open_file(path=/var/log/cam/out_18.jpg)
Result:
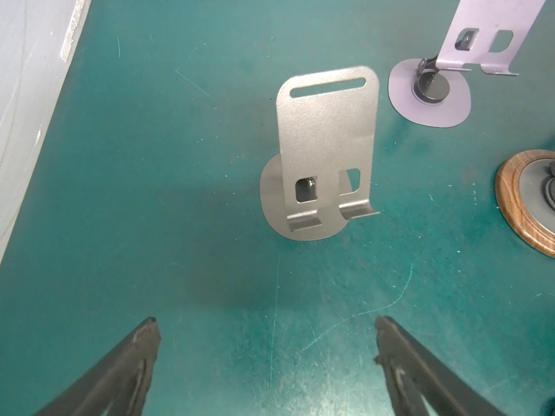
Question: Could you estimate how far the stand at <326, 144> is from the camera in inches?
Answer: roughly 5.4in

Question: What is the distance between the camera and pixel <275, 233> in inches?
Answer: roughly 7.9in

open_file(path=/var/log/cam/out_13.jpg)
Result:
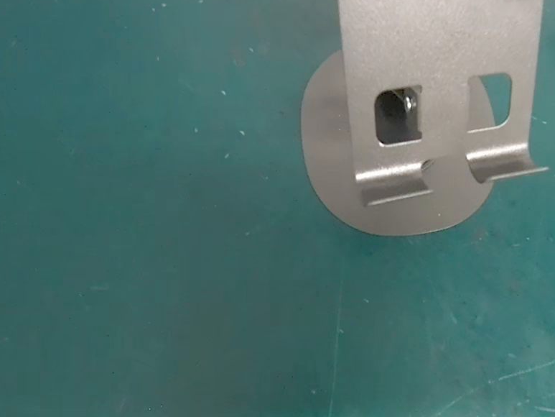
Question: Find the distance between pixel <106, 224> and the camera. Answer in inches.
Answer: roughly 8.0in

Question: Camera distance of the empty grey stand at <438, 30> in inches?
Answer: roughly 5.0in

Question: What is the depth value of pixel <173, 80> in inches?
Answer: roughly 8.6in

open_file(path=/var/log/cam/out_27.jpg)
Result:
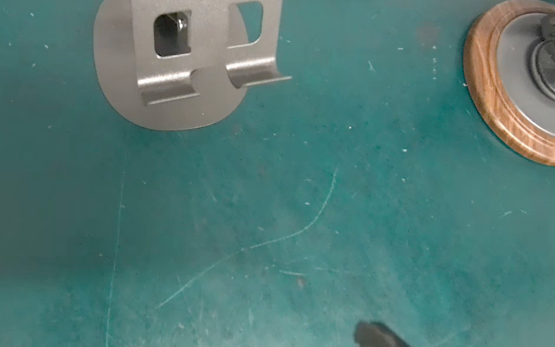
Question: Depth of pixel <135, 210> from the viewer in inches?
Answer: roughly 7.0in

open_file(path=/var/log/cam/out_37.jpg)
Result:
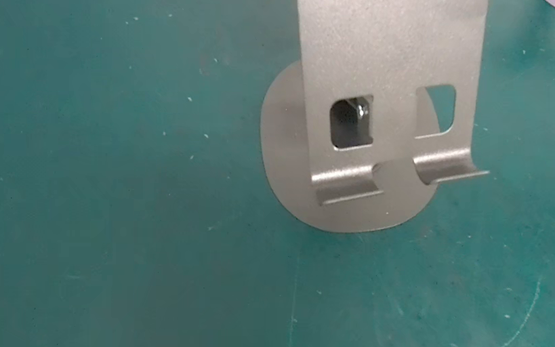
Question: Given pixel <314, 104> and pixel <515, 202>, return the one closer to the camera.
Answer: pixel <314, 104>

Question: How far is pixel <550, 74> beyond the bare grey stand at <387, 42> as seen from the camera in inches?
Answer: roughly 3.2in

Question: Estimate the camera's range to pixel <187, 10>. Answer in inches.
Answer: roughly 9.1in

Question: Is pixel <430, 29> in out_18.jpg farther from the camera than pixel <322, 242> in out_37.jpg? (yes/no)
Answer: yes

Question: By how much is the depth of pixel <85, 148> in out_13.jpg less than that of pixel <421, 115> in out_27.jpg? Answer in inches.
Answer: 1.3in

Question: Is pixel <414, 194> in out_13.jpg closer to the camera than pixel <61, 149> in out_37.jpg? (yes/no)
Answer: yes

